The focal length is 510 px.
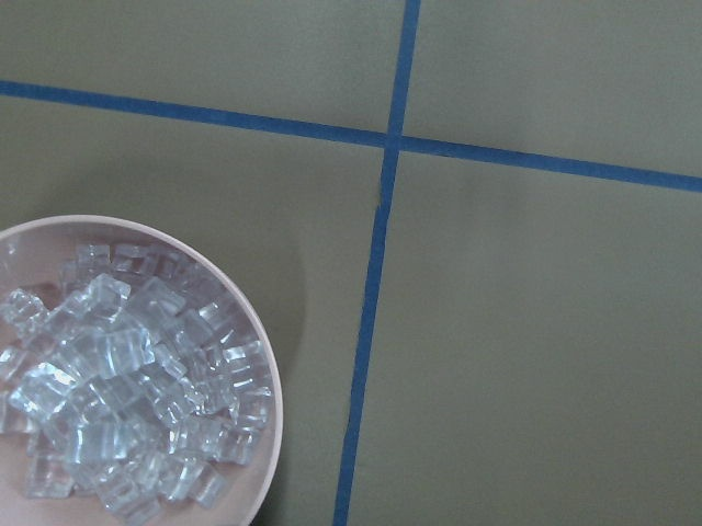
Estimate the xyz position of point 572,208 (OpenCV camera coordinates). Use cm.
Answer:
(15.3, -3.7, 35.4)

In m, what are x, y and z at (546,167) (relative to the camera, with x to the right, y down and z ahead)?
(0.135, -0.066, 0.353)

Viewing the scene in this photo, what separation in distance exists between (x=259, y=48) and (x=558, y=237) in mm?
245

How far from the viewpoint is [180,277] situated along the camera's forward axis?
0.982 ft

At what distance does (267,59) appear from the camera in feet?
1.145

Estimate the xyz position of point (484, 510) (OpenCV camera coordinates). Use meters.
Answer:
(0.094, 0.178, 0.363)

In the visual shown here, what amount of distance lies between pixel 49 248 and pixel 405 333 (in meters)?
0.228

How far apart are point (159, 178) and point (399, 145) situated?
16.8 cm

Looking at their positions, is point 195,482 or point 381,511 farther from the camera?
point 381,511

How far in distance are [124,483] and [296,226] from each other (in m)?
0.193

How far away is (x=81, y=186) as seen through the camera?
35.1 centimetres

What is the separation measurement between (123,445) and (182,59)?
0.833 ft

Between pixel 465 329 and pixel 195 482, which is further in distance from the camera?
pixel 465 329

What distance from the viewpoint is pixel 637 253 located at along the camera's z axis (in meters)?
0.356

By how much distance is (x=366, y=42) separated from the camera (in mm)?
349

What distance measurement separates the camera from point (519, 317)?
357mm

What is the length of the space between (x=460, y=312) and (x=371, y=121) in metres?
0.148

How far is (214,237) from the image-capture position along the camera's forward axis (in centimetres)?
35.3

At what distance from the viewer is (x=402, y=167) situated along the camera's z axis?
1.155ft

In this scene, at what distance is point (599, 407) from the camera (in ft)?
1.182
